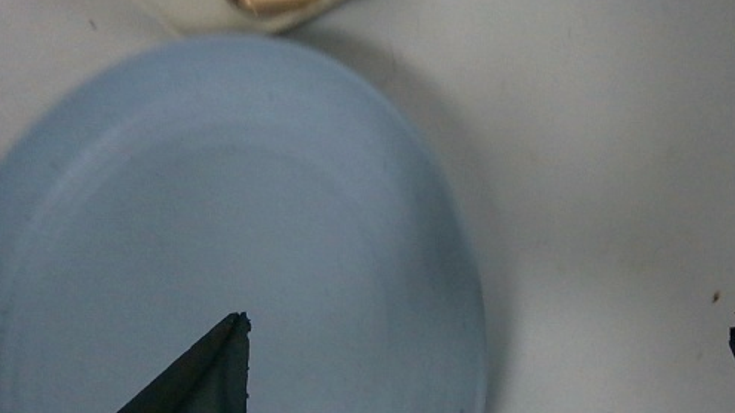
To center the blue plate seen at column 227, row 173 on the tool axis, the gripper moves 3 inches to the left and 2 inches down.
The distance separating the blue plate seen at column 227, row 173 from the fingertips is 6 inches.
